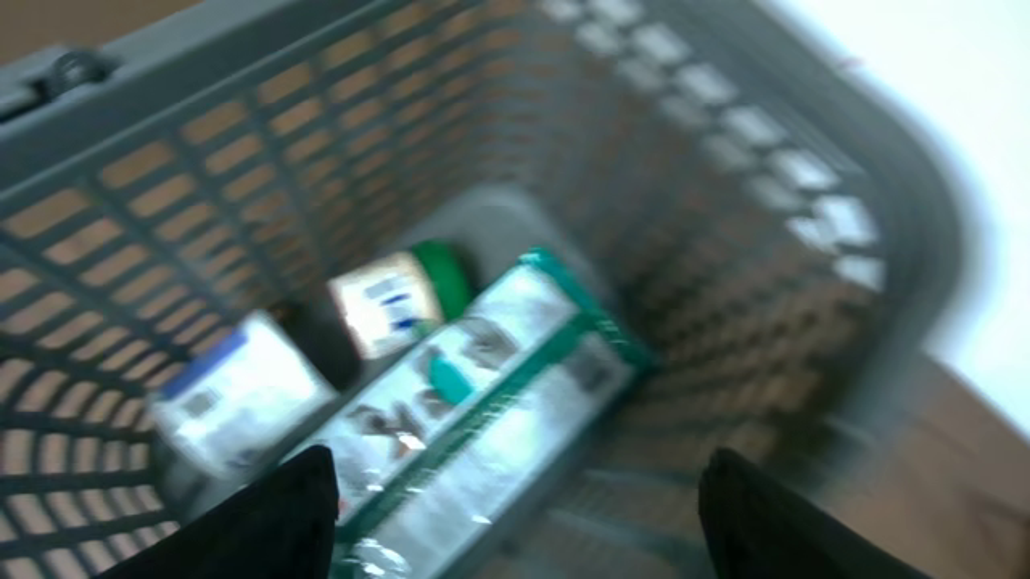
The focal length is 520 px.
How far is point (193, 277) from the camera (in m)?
0.293
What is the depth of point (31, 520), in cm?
24.1
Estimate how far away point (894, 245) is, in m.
0.245
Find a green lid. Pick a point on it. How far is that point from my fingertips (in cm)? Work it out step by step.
Where the fingertips would meet: at (513, 475), depth ≈ 9.5 cm
Green lid: at (438, 258), depth ≈ 38.9 cm
Forward = object depth - fingertip depth = 38.9 - 9.5 = 29.4 cm
Right of the fingertips ≈ -5.9 cm
Down from the fingertips ≈ -5.8 cm
Straight-line distance = sqrt(forward^2 + right^2 + down^2) = sqrt(29.4^2 + (-5.9)^2 + (-5.8)^2) = 30.5 cm
